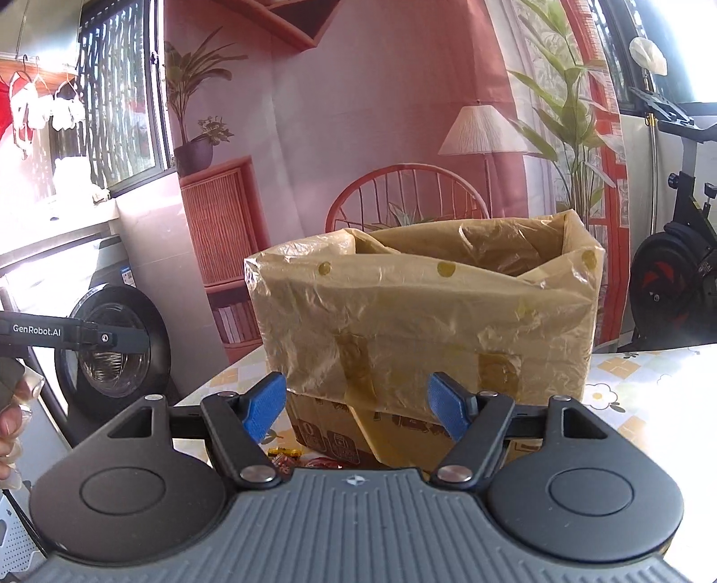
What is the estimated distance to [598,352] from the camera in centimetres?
88.4

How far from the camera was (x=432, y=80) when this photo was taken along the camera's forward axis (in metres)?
0.643

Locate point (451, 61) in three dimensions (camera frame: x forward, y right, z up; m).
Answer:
(0.625, 0.223, 0.551)

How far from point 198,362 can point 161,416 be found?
1.367m

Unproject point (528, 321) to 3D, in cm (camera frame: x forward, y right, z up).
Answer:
(16.9, 9.6, -1.4)

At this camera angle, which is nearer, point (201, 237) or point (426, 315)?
point (426, 315)

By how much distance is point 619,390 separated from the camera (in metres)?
0.321

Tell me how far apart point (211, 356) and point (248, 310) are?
589 millimetres

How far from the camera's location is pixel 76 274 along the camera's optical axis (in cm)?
82.0

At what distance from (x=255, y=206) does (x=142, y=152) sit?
102.0cm

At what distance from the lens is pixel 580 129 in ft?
2.184

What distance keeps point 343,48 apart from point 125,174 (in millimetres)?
1259

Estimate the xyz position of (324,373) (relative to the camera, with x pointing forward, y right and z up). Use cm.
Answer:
(28.3, -2.8, -6.8)

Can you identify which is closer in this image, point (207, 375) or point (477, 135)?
point (477, 135)

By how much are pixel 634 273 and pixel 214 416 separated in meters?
1.430

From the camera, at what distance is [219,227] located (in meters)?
0.747

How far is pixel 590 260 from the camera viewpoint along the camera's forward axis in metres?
0.149

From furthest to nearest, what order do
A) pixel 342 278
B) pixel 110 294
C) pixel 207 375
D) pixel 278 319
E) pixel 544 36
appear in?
1. pixel 207 375
2. pixel 110 294
3. pixel 544 36
4. pixel 278 319
5. pixel 342 278

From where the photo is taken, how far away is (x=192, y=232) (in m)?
0.752

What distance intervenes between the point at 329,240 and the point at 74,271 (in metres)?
0.980

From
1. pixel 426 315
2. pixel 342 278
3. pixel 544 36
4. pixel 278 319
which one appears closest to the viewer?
pixel 426 315

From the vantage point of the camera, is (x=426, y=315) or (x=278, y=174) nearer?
(x=426, y=315)

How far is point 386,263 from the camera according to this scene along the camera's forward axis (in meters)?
0.204
